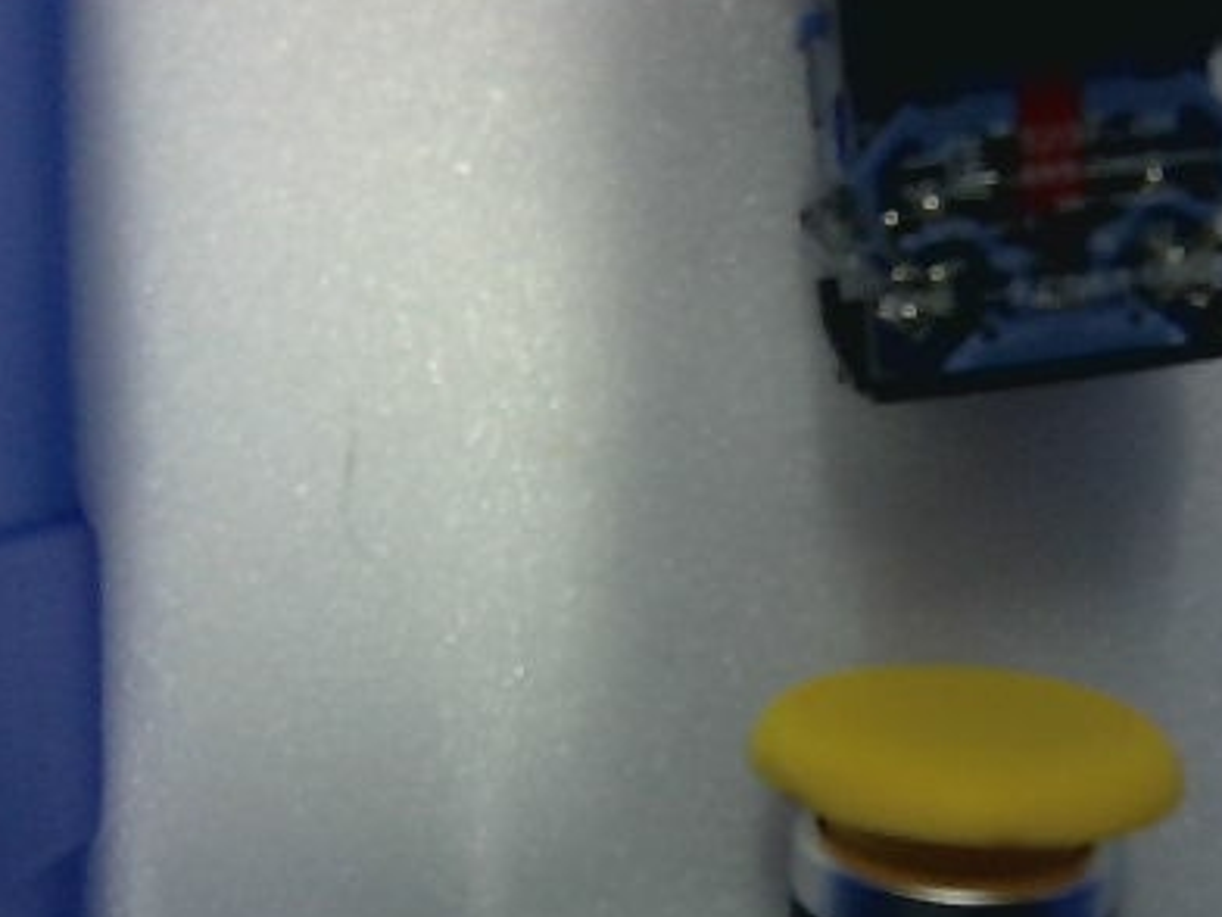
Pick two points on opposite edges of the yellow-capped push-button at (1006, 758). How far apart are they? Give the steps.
Actual size ≈ 4.1 cm
Opposite edges: (752, 748), (1179, 765)
Size in the image = √((1179 − 752)² + (765 − 748)²) = 427 px
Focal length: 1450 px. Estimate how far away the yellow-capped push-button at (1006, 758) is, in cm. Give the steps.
Distance from the camera = focal length × actual size / size in the image = 1450 × 4.1 / 427 = 13.9 cm
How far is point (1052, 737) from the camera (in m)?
0.136
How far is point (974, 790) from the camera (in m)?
0.126
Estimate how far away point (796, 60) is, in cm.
14.1
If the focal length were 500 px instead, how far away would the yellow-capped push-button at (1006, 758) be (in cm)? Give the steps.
Distance from the camera = focal length × actual size / size in the image = 500 × 4.1 / 427 = 4.8 cm
